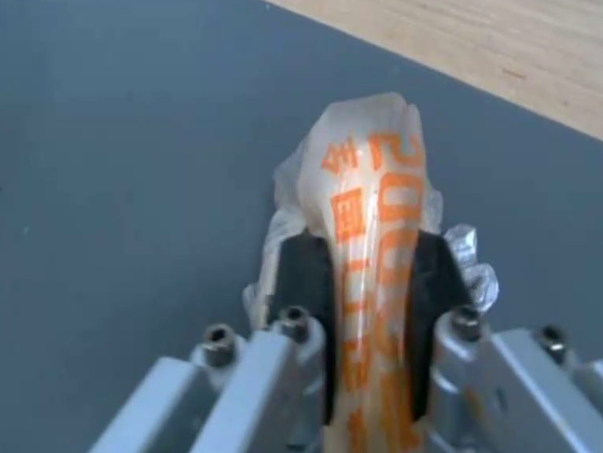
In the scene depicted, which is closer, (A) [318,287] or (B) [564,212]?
(A) [318,287]

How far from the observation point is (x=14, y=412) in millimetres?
123

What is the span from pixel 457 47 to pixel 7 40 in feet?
0.797

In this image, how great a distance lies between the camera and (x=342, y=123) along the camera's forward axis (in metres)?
0.119

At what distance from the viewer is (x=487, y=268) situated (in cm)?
14.5

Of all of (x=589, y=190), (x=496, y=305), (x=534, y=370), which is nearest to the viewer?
(x=534, y=370)

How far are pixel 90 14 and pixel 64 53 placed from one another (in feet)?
0.089

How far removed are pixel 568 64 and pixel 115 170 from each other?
0.788 feet

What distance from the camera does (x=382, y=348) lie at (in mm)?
98

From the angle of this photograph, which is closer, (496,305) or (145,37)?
(496,305)

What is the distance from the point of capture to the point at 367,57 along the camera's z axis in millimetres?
204

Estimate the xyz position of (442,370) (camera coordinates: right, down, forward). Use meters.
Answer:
(0.031, 0.024, 0.083)

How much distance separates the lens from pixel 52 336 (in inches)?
5.27

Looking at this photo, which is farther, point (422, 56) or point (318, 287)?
point (422, 56)

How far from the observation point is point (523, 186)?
6.47 inches

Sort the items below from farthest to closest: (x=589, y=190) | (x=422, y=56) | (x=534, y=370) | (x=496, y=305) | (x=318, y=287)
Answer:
(x=422, y=56)
(x=589, y=190)
(x=496, y=305)
(x=318, y=287)
(x=534, y=370)

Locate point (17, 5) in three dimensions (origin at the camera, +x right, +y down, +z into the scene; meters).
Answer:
(-0.159, -0.093, 0.223)

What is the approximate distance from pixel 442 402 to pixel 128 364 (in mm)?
101

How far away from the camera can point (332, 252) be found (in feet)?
0.351

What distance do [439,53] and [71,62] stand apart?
0.641 feet

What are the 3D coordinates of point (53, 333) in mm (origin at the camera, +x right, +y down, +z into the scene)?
(-85, 28, 134)

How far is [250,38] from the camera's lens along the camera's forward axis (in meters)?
0.211

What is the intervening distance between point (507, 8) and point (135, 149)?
22.7cm
